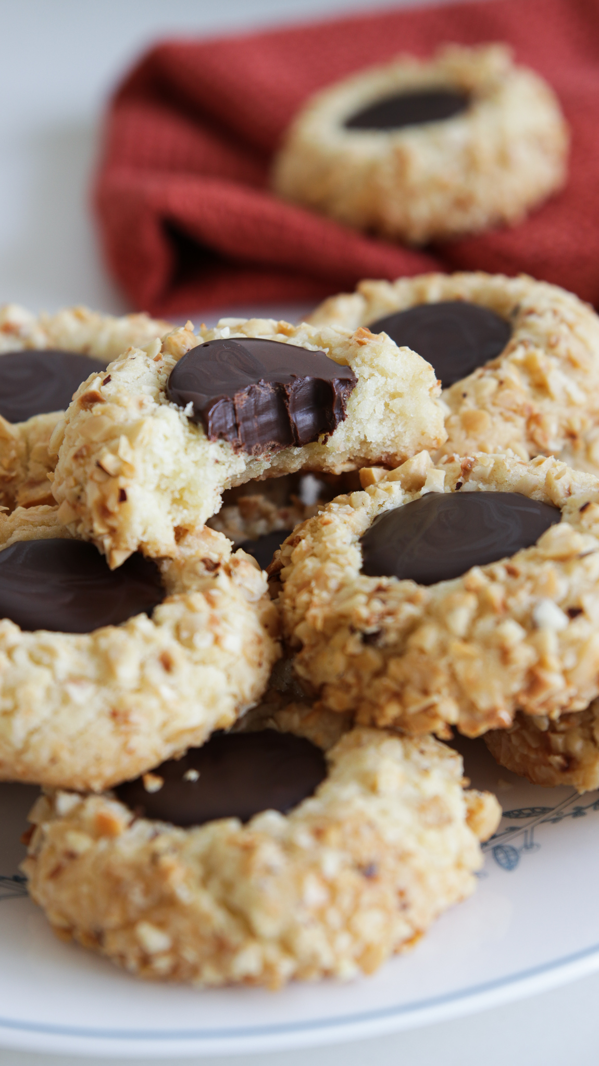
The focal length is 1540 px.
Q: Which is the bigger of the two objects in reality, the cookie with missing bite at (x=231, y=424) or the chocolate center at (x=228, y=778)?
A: cookie with missing bite
